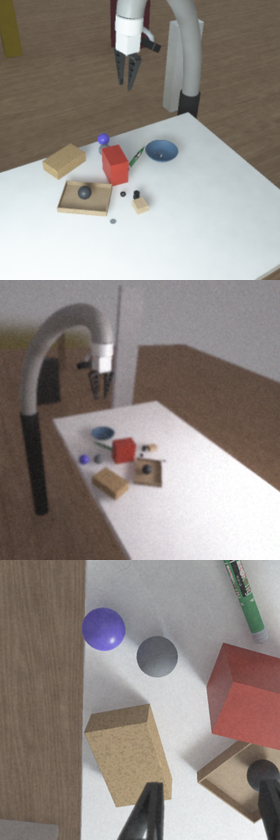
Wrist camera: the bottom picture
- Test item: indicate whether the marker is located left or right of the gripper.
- Right.
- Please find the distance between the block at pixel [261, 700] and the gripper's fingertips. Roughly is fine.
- 199 mm.
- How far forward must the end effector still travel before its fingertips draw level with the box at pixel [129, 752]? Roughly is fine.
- 237 mm.
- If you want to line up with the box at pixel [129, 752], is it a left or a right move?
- Left.
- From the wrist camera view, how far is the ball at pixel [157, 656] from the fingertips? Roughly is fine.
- 234 mm.
